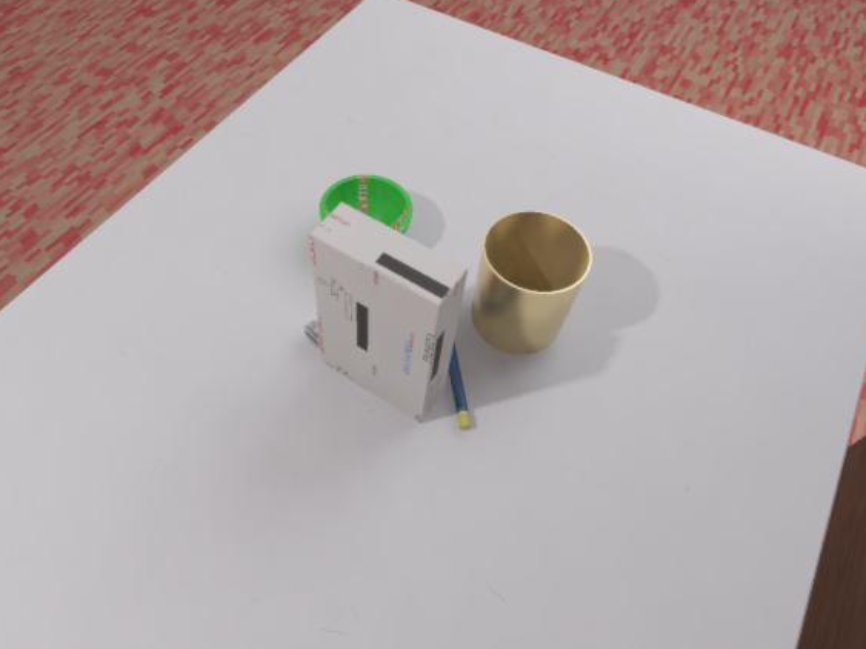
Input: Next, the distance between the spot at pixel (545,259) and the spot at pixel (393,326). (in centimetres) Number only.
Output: 19.0
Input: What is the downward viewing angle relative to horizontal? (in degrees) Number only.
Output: 56
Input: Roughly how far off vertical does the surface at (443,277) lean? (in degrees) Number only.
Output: 90
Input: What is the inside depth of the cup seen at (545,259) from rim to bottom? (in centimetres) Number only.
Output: 8.4
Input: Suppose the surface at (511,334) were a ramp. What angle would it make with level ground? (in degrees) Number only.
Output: 88
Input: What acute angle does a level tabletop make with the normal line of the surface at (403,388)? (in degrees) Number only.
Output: 0
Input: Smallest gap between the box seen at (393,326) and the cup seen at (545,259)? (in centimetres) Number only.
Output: 5.8
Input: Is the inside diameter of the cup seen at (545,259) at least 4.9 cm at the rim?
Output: yes
